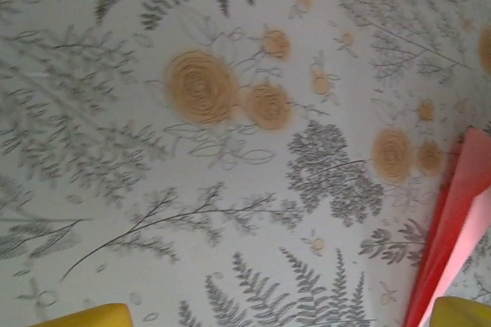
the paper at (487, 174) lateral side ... right
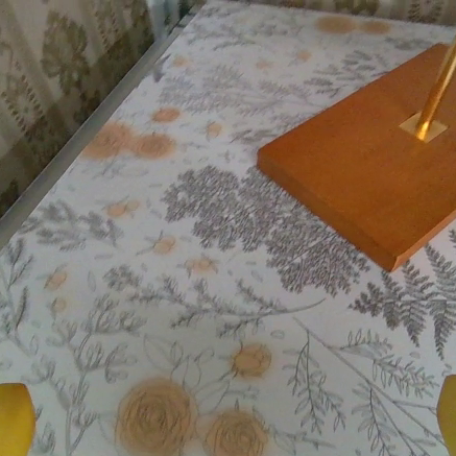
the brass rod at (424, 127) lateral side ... right
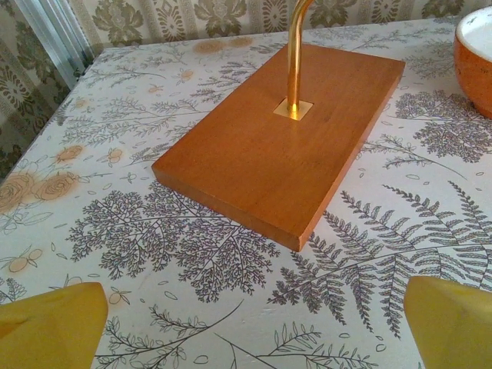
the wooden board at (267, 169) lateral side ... right
